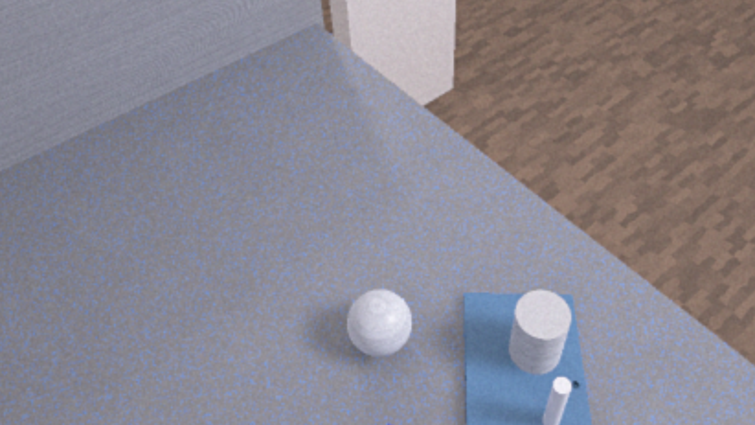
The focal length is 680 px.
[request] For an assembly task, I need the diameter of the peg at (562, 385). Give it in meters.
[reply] 0.013 metres.
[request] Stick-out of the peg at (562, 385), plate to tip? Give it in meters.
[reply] 0.067 metres.
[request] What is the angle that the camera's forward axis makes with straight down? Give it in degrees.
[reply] 39°.
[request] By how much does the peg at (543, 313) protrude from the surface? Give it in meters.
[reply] 0.062 metres.
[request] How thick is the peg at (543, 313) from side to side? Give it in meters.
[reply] 0.045 metres.
